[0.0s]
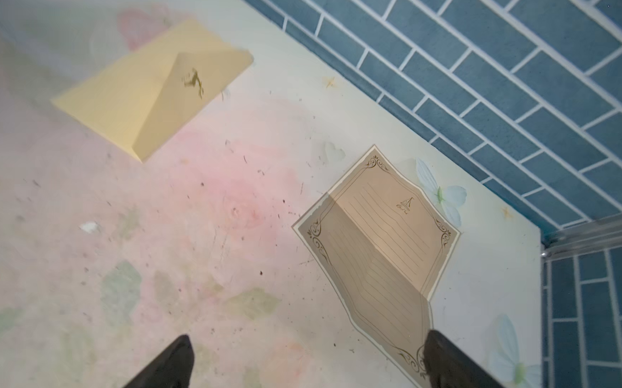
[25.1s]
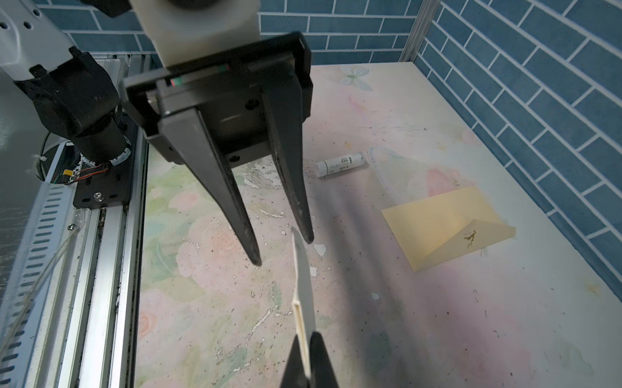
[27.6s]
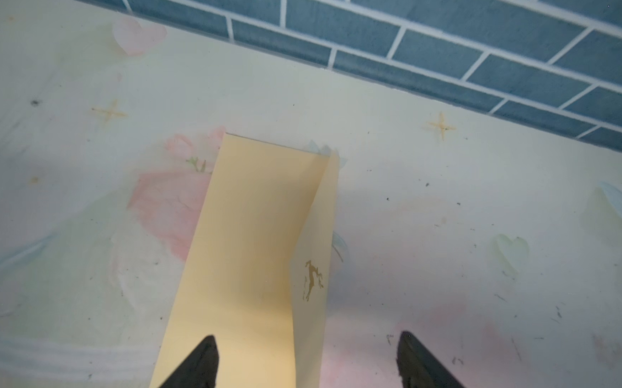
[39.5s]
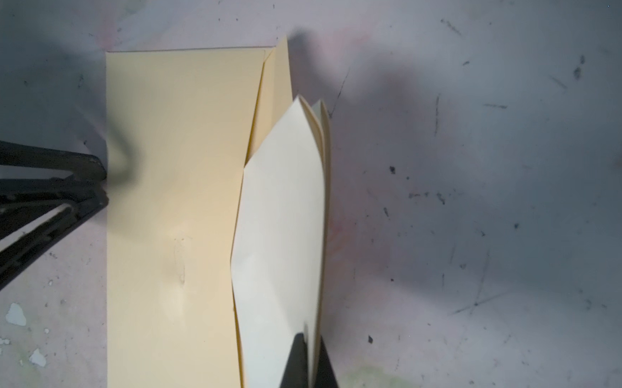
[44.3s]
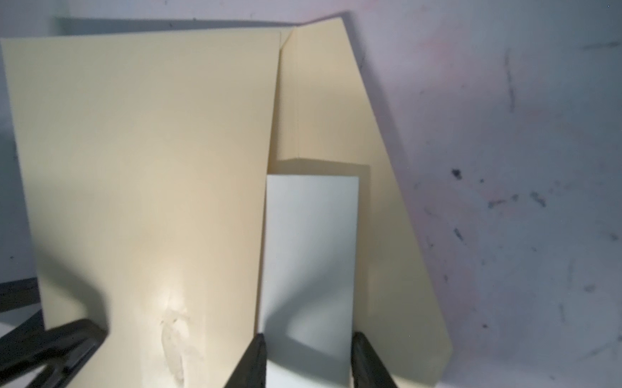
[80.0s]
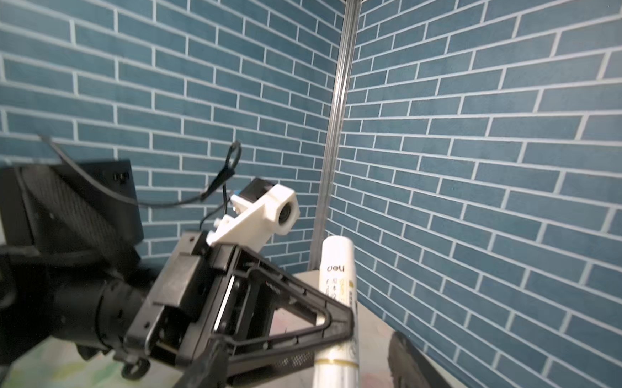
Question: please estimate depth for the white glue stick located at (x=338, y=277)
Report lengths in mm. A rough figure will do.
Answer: ~152mm

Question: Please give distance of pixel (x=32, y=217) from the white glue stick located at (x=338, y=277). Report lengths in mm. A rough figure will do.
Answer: ~185mm

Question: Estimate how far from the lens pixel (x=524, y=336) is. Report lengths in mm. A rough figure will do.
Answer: ~429mm

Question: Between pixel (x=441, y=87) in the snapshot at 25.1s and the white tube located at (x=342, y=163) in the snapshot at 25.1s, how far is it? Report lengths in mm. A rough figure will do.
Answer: ~470mm

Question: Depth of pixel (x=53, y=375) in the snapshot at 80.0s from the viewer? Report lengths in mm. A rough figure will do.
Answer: ~357mm

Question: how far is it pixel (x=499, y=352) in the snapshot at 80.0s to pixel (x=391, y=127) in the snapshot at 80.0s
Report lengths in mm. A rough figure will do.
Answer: ~526mm

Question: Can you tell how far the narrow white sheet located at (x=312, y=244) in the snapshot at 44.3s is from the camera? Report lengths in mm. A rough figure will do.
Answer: ~89mm

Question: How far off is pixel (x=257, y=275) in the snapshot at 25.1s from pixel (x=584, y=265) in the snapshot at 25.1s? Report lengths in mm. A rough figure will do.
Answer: ~563mm

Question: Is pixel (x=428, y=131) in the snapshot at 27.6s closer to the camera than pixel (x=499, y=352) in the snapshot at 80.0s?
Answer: yes

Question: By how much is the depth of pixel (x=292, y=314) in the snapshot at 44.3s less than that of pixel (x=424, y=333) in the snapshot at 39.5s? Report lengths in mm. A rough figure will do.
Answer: 33mm

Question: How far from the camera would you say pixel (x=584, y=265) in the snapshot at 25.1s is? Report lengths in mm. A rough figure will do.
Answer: ~427mm

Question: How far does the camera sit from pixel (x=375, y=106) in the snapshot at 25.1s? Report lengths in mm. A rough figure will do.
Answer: ~603mm

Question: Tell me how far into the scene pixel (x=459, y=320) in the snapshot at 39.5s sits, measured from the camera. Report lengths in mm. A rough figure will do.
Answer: ~120mm

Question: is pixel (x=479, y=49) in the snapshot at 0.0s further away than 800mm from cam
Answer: no

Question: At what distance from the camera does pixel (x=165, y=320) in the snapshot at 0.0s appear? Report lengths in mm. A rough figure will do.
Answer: ~208mm

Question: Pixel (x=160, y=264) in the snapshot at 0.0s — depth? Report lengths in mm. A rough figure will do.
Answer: ~225mm

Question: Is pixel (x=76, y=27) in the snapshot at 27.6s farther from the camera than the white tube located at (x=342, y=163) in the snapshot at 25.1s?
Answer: no

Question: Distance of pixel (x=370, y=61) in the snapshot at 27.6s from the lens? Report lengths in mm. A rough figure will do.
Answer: ~296mm

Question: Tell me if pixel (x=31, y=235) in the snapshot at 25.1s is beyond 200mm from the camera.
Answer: yes

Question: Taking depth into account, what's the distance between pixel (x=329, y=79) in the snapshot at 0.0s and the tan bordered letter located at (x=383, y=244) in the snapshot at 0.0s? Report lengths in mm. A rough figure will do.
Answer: ~277mm

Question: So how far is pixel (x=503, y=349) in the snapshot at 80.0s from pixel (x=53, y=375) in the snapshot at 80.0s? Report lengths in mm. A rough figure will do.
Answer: ~786mm

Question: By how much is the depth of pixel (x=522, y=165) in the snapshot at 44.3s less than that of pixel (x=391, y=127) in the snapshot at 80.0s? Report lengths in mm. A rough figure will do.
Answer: 596mm

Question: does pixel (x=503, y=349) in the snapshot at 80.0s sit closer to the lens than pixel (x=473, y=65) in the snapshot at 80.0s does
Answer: yes

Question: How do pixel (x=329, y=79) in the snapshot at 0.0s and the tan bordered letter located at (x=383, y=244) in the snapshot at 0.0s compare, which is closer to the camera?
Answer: the tan bordered letter located at (x=383, y=244) in the snapshot at 0.0s

